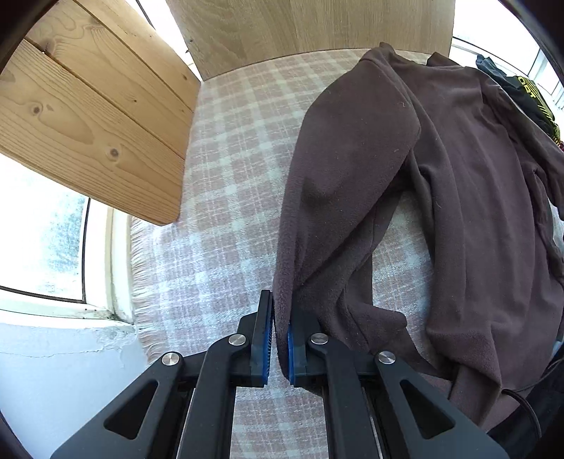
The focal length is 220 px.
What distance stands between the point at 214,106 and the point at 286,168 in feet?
0.456

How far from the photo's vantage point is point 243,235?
0.166m

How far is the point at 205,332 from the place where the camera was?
5.85 inches

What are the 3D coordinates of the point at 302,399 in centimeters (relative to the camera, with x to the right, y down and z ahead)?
(1.8, 11.9, 12.4)

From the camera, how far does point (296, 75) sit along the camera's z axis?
219 mm

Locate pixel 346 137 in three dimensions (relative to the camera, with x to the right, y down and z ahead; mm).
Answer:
(50, -73, 141)

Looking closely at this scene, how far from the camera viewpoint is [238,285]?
0.156m

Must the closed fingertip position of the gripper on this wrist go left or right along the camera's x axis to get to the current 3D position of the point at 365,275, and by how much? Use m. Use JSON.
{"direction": "right", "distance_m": 0.062}

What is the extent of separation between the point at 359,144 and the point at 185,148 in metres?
0.178

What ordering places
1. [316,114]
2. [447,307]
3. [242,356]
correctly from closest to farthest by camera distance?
[242,356] → [447,307] → [316,114]

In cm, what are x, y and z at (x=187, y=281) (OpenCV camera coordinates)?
(-7.4, 3.7, 16.3)

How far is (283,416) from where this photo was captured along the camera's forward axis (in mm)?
120

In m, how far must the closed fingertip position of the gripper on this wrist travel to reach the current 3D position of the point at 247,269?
0.037

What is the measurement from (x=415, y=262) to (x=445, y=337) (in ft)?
0.210

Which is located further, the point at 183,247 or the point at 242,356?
the point at 183,247

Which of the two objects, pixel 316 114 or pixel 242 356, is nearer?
pixel 242 356

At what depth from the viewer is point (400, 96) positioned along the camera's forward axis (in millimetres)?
147

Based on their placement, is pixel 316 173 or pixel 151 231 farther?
pixel 151 231

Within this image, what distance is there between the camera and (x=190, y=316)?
15.4 centimetres

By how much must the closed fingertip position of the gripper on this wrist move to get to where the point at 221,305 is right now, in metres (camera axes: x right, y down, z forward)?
(-0.042, 0.017, 0.023)

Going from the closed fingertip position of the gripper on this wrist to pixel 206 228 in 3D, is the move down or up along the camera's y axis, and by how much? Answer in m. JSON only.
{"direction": "up", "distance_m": 0.042}

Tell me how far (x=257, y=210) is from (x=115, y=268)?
0.166 m

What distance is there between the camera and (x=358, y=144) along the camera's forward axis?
5.50 inches

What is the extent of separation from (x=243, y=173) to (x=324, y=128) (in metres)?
0.080

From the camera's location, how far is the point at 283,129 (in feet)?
0.630

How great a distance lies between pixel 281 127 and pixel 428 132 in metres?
0.157

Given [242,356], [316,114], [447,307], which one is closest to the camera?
[242,356]
